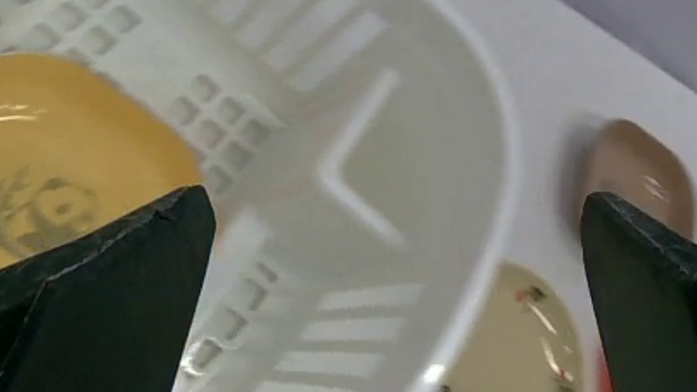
The yellow plate at pixel (16, 166) is positioned to the gripper's left.
Along the tool axis, the yellow plate at pixel (16, 166) sits beyond the tool tip by 13.5 cm.
